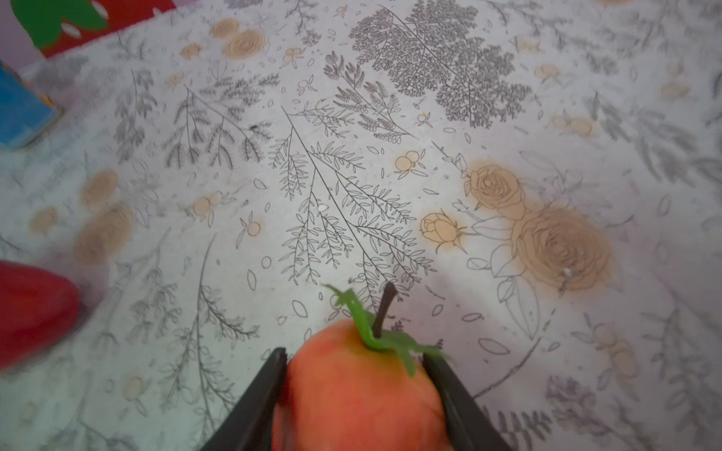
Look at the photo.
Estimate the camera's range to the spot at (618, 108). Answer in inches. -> The spot at (618, 108) sits 6.0 inches from the camera.
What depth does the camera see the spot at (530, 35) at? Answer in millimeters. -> In this image, the depth of the spot at (530, 35) is roughly 189 millimeters.
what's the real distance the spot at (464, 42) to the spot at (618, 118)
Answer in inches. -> In the real scene, the spot at (464, 42) and the spot at (618, 118) are separated by 4.4 inches, point to point.
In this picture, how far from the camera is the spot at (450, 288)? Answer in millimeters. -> The spot at (450, 288) sits 123 millimeters from the camera.
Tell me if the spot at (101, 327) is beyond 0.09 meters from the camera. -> yes
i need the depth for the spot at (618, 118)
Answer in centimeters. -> The range from the camera to the spot at (618, 118) is 15.0 centimeters.
